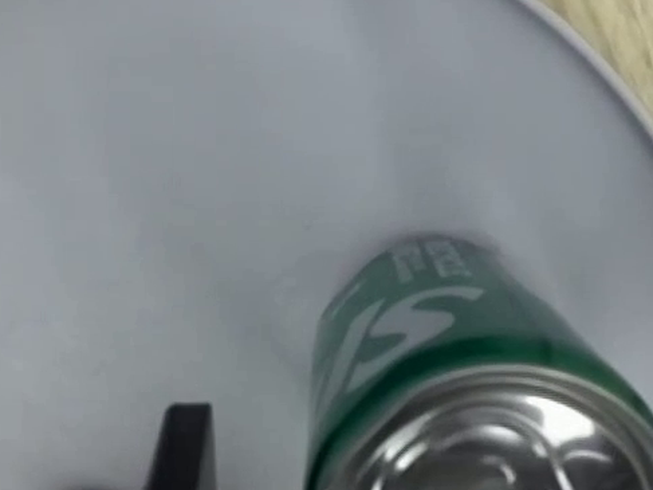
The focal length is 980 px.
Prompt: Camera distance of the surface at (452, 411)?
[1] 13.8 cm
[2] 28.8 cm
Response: 1

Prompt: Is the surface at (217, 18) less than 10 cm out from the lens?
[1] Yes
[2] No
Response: 2

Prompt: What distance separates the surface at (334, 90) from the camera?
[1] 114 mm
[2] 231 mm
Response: 2

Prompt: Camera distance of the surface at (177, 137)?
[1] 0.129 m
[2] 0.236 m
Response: 2

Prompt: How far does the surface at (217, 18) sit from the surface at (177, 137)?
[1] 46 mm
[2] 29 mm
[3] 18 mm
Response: 2

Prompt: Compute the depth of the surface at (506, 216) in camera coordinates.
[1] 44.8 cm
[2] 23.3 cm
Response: 2

